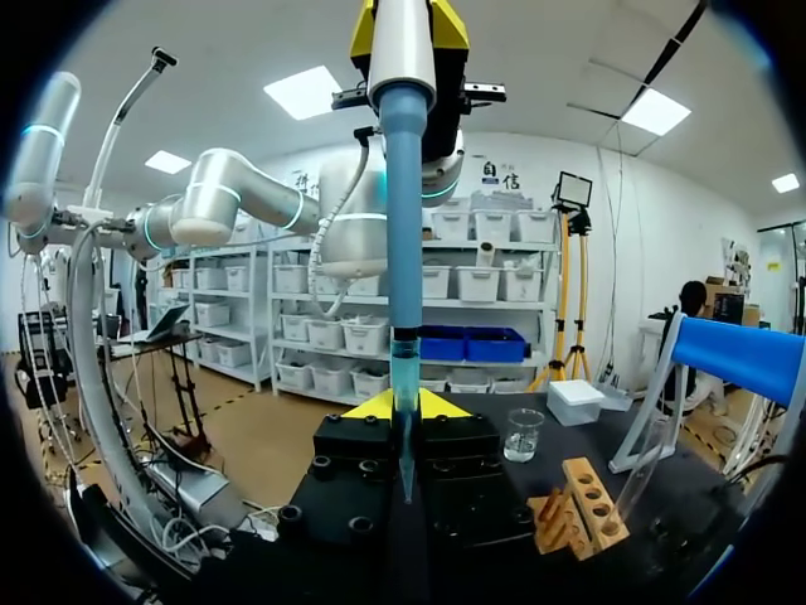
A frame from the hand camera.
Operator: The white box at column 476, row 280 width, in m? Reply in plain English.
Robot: Somewhere near 0.27 metres.
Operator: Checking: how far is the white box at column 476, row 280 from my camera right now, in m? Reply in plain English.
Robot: It's 1.72 metres away.
